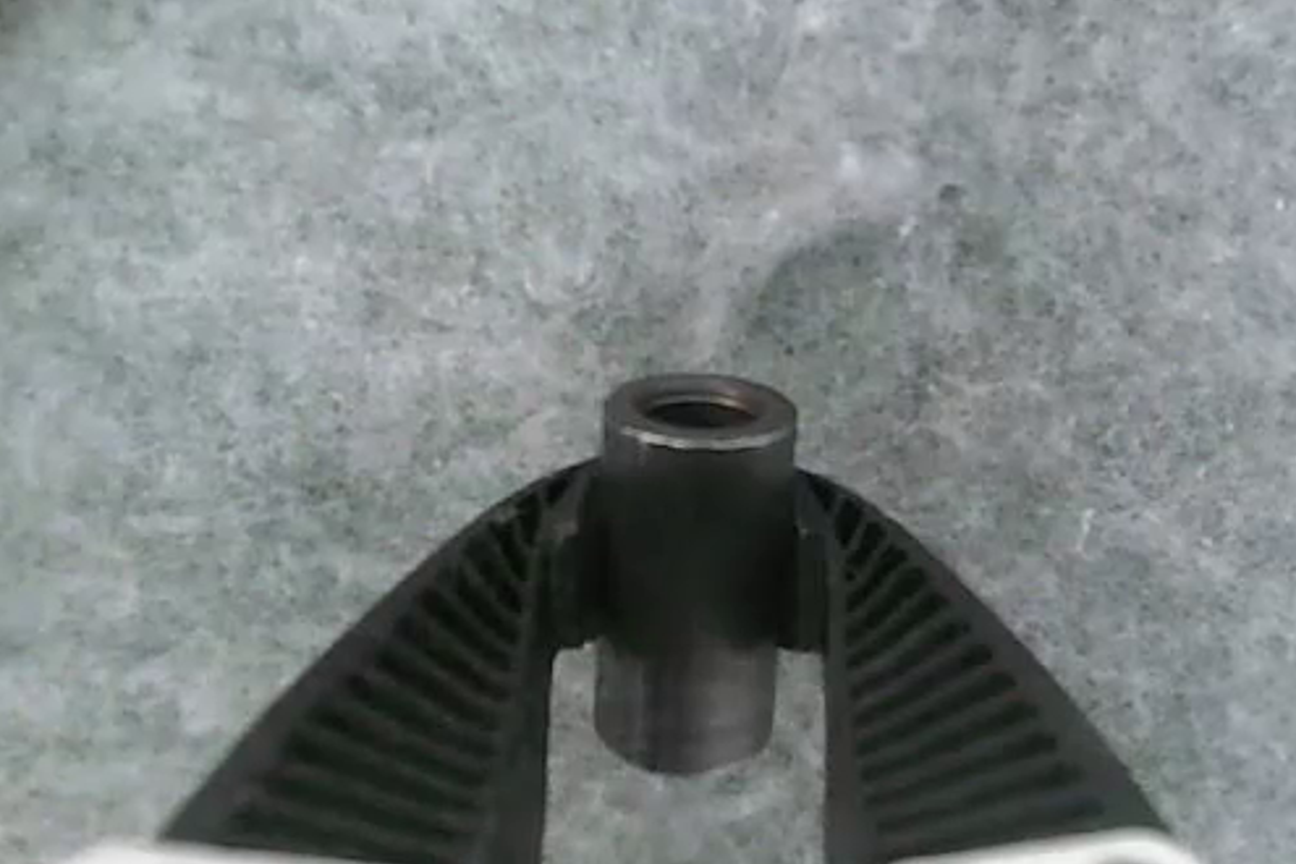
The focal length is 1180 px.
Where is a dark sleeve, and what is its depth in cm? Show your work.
Location: (692, 585)
Edges: (670, 770), (698, 376)
Size in the image = √((698 − 670)² + (770 − 376)²) = 395 px
True size ≈ 3.8 cm
Depth = focal length × true size / size in the image = 1180 × 3.8 / 395 = 11.4 cm
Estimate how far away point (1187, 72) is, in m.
0.140
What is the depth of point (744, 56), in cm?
13.5
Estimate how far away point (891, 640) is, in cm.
10.0
